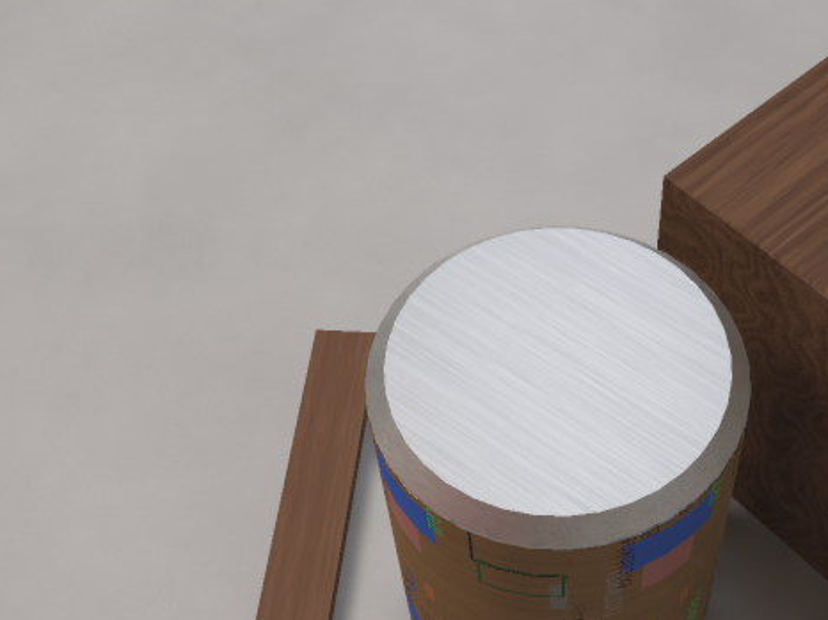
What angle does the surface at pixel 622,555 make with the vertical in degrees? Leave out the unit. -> 0
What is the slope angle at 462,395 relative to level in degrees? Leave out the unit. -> 0
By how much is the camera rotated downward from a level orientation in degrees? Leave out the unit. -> 53
